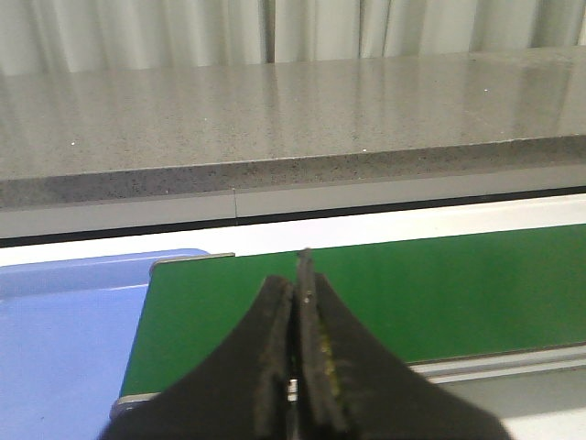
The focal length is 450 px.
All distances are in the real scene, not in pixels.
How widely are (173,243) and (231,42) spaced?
656 millimetres

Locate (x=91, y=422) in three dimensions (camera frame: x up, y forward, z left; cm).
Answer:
(-17.5, 35.7, 16.0)

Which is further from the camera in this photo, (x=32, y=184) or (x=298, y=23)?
(x=298, y=23)

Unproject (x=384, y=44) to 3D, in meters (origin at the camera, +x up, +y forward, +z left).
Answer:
(0.383, 1.116, -0.223)

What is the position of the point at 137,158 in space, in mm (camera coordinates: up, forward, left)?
(54, 592, 205)

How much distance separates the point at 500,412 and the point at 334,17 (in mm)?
928

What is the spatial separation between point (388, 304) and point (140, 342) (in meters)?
0.198

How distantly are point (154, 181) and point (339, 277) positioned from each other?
288mm

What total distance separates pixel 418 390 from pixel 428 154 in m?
0.565

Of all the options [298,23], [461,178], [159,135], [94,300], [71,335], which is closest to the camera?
[71,335]

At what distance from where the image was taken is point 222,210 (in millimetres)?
606

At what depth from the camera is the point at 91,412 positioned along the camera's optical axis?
1.196 ft

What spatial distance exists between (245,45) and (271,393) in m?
1.091

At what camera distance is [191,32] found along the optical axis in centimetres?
104.2

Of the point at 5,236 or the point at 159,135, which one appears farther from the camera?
the point at 159,135

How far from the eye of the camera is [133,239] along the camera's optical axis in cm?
59.5

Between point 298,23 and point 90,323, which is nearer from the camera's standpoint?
point 90,323

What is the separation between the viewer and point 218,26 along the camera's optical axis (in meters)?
1.070

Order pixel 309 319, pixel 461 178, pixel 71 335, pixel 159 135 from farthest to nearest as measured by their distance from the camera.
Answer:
1. pixel 159 135
2. pixel 461 178
3. pixel 71 335
4. pixel 309 319

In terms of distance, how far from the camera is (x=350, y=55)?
111.1cm

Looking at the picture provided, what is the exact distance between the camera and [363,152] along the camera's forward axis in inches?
23.16

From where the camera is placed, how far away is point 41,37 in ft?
3.455

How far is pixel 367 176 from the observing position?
0.602 metres
